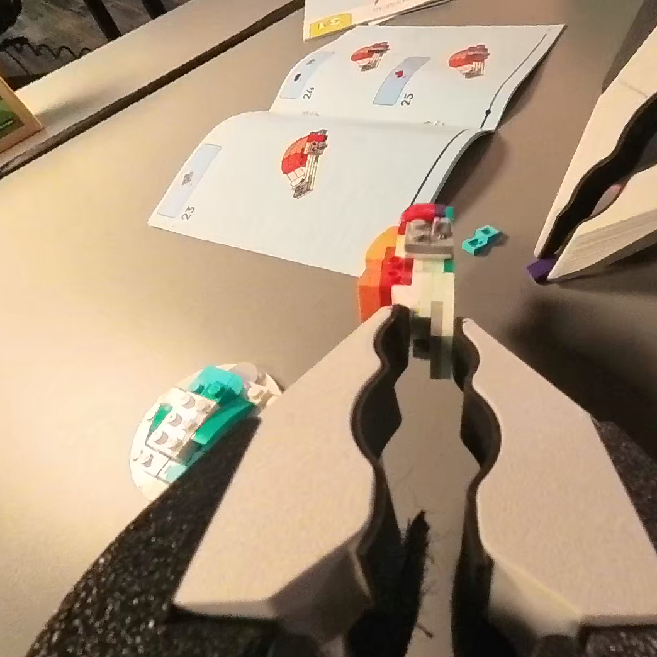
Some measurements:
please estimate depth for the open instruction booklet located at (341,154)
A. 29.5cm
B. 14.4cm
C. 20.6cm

A.

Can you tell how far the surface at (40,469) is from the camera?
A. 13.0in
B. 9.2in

B.

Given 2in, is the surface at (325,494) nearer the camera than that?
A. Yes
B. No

B.

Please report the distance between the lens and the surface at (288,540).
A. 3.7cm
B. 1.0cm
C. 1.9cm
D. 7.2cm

D.

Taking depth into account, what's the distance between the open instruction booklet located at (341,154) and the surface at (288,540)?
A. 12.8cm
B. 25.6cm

B.

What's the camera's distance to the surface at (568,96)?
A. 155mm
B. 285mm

B.

